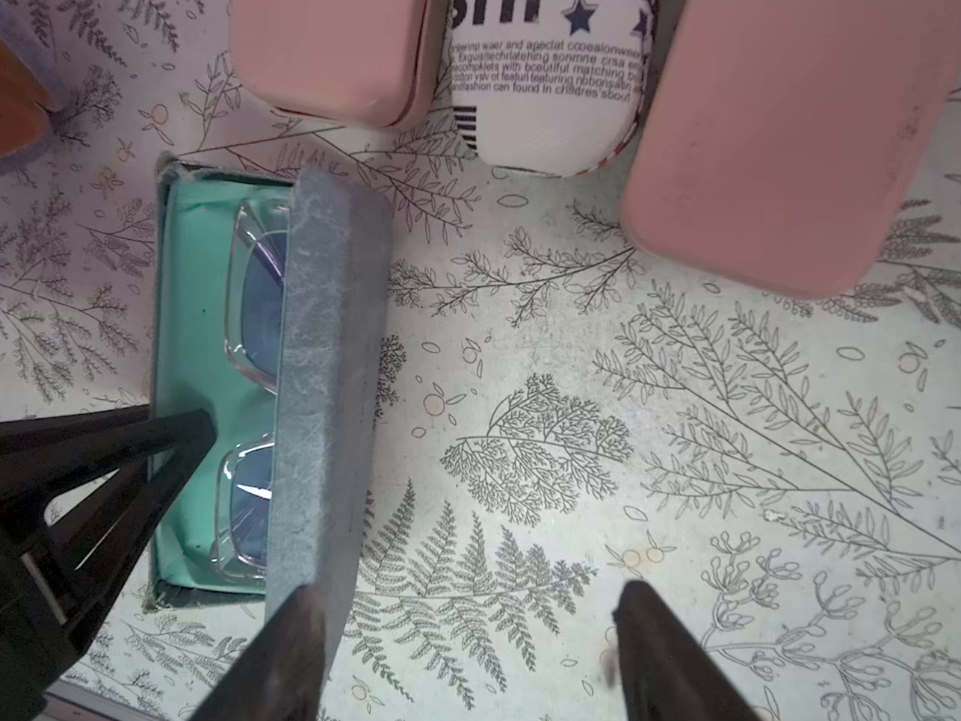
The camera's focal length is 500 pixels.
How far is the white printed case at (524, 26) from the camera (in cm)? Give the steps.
True span ≈ 6.4 cm
Edges: (449, 20), (652, 37)
Span in pixels = √((652 − 449)² + (37 − 20)²) = 204 px
Distance from the camera = focal length × true span ÷ span in pixels = 500 × 6.4 ÷ 204 = 15.7 cm
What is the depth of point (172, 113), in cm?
22.1
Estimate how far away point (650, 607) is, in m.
0.09
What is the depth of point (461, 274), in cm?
20.3
